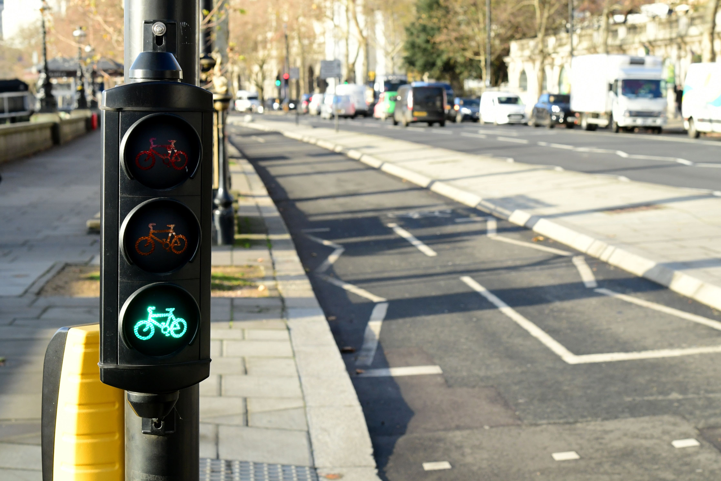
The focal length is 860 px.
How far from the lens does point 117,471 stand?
8.91 feet

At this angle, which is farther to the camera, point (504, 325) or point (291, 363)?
point (504, 325)

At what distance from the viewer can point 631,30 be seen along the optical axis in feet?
187

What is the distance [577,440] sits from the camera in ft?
16.4

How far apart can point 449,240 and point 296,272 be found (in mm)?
3094

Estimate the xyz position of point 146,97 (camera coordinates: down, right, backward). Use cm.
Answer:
(-36, -53, -213)

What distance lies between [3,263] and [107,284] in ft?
26.5

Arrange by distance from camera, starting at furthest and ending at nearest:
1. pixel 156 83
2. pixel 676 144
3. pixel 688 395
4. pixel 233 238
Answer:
1. pixel 676 144
2. pixel 233 238
3. pixel 688 395
4. pixel 156 83

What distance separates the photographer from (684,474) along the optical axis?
445cm

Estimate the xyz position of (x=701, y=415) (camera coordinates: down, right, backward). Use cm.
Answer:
(108, 210, -527)

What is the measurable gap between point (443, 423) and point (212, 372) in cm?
166

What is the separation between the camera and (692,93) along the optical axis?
3112cm

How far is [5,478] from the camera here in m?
4.02

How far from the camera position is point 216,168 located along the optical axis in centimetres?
1355

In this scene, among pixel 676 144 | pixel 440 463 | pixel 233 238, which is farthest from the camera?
pixel 676 144

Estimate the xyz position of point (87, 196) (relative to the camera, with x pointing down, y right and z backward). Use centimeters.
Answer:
(-84, -521, -1636)

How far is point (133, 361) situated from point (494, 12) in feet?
233

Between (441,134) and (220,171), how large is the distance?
88.6 ft

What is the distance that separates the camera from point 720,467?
177 inches

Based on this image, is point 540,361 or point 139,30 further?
point 540,361

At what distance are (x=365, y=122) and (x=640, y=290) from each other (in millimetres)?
45577

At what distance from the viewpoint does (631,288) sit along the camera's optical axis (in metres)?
8.74

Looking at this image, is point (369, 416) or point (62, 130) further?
point (62, 130)
